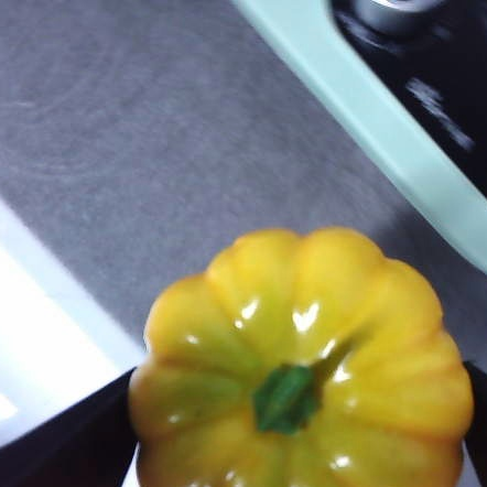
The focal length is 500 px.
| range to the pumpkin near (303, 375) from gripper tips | 1.3 in |
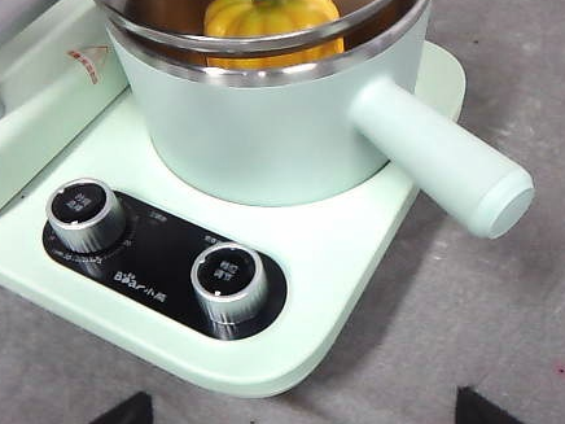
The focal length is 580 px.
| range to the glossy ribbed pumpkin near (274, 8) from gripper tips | 9.9 in |
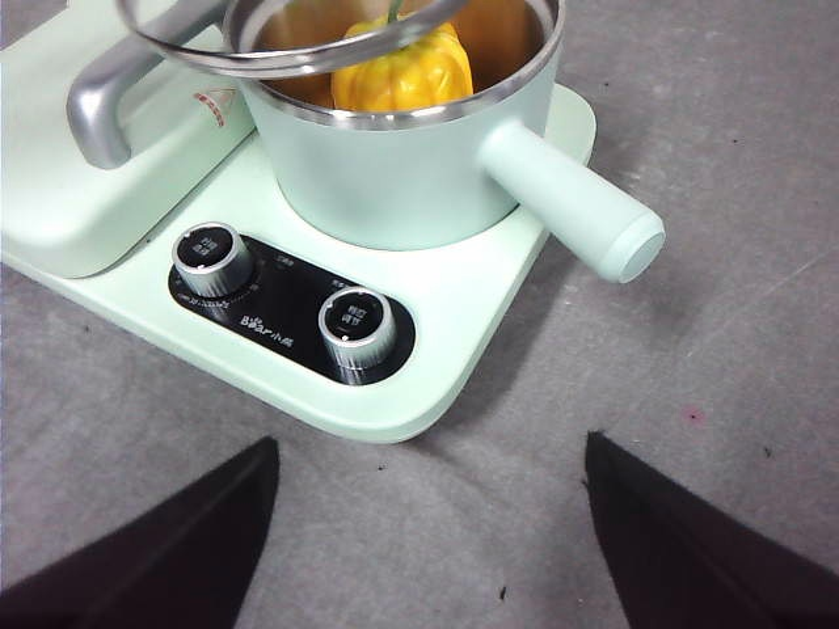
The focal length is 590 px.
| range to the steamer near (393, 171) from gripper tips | 6.4 in |
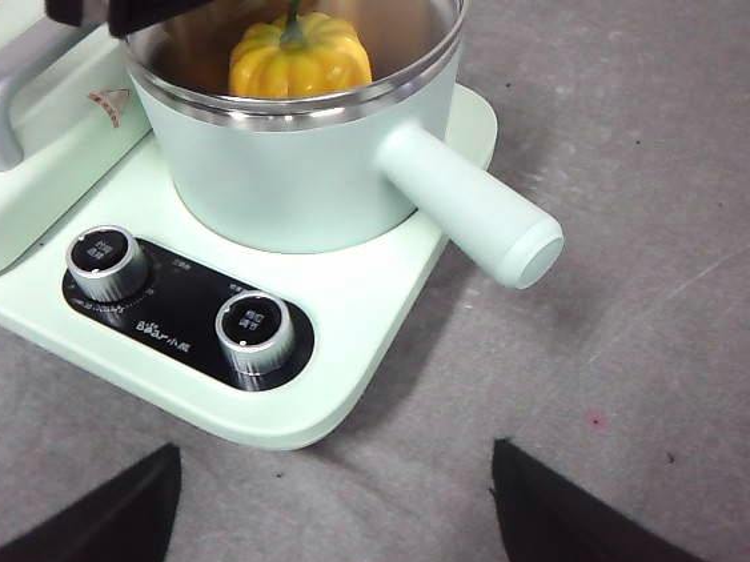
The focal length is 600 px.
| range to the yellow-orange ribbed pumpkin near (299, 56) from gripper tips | 9.8 in |
